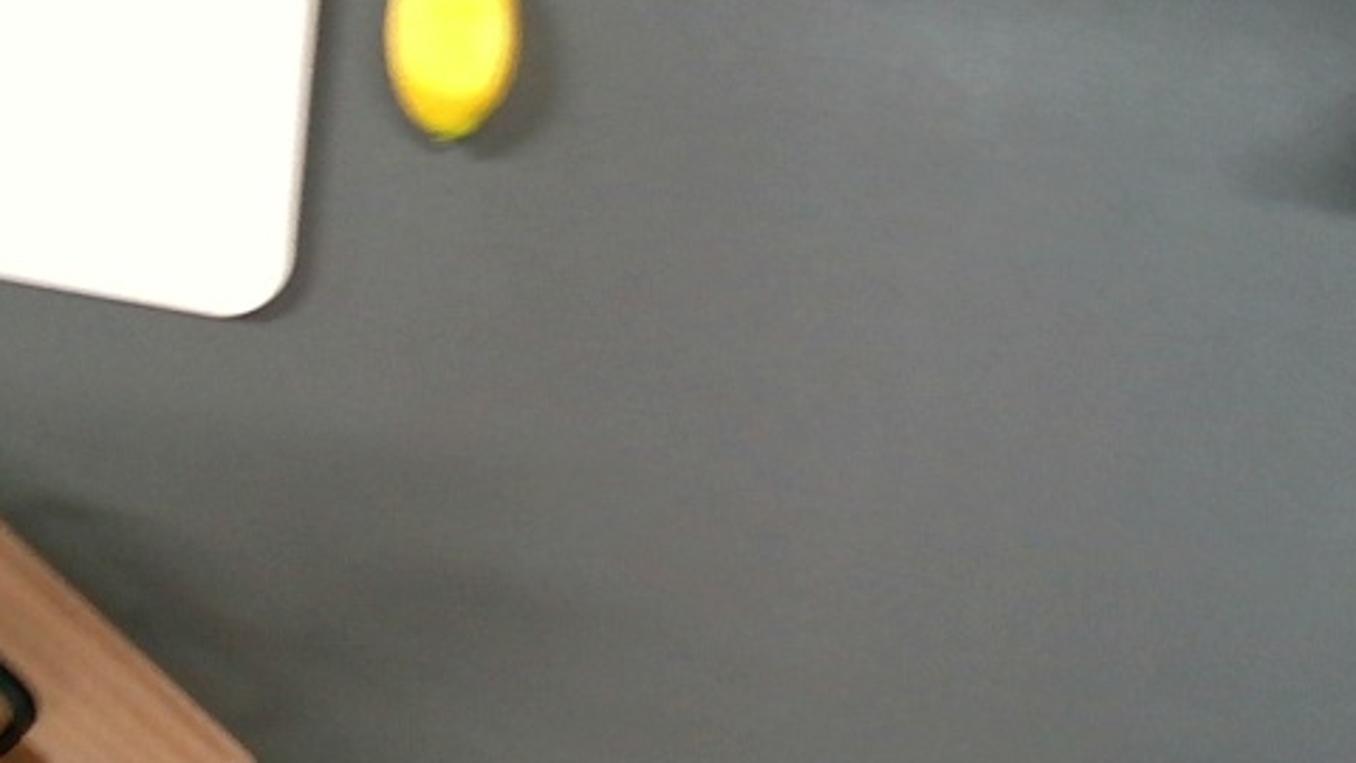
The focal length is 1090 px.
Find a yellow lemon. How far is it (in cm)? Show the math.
Position in the image: (450, 7)
Endpoints: (385, 40), (518, 40)
Size in the image = 518 - 385 = 133 px
Physical size ≈ 5.9 cm
Depth = focal length * physical size / size in the image = 1090 * 5.9 / 133 = 48.4 cm
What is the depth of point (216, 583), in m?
0.601
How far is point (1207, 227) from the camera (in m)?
0.533
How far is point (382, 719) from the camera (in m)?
0.619
